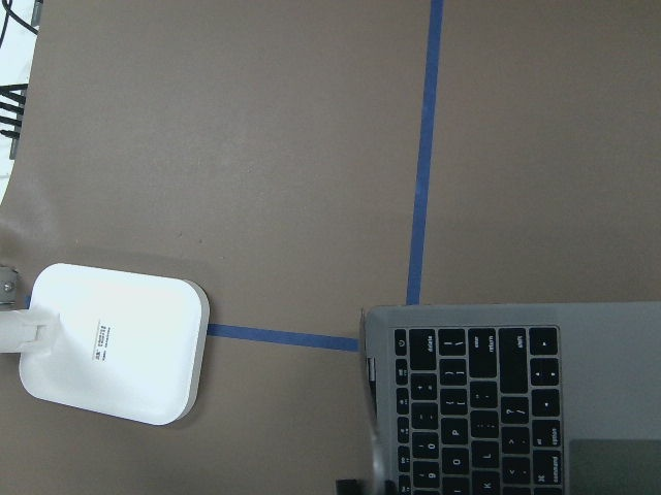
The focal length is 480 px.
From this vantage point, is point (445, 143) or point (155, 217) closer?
point (445, 143)

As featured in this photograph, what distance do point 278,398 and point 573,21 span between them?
0.377 meters

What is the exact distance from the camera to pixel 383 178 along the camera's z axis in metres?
0.389

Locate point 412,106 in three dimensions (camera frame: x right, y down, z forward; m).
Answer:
(0.067, -0.117, 0.391)

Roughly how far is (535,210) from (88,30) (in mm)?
453

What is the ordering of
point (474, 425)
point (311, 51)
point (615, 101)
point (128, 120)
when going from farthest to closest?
point (128, 120) → point (311, 51) → point (615, 101) → point (474, 425)

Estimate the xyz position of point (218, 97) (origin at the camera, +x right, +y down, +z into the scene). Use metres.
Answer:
(-0.101, -0.137, 0.433)

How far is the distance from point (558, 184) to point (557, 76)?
0.278ft

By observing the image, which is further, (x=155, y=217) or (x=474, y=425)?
(x=155, y=217)

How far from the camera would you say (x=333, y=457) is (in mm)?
371

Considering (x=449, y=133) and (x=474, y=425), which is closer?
(x=474, y=425)

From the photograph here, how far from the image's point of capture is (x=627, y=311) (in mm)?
227

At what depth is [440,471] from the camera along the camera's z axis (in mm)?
231

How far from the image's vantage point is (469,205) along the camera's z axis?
0.371 meters

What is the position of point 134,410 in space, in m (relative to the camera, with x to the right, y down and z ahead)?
(-0.163, 0.135, 0.400)

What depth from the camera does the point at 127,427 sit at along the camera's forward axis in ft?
1.353

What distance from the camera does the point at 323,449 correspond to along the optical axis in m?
0.373

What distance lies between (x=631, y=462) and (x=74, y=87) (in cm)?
53.2

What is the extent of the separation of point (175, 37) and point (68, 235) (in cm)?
21.2

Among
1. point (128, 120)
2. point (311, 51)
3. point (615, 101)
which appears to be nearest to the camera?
point (615, 101)

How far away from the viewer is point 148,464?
40.4cm

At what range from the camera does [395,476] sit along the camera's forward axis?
0.765 feet

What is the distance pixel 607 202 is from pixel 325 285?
0.719ft
